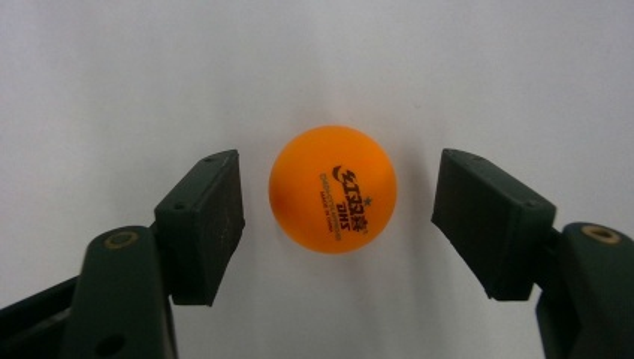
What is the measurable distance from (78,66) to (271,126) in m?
0.083

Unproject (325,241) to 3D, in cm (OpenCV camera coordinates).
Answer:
(0.2, 1.7, 9.1)

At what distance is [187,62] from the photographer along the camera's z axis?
0.127 meters

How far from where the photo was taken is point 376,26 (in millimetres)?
121

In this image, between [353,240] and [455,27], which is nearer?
[353,240]

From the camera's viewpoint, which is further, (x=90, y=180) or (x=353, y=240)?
(x=90, y=180)

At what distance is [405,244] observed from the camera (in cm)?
12.2

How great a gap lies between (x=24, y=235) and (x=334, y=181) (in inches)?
5.41

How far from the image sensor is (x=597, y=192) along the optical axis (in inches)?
4.58

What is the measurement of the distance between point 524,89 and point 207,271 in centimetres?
12.2

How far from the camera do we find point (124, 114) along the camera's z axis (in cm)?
12.9

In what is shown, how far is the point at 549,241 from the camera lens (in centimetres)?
7.1

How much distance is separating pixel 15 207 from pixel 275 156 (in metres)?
0.112

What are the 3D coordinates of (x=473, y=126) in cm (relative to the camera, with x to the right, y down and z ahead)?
(5.8, -1.9, 11.9)

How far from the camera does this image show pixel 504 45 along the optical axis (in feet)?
0.385

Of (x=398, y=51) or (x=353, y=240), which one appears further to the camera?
(x=398, y=51)

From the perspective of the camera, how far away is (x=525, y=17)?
11.6cm
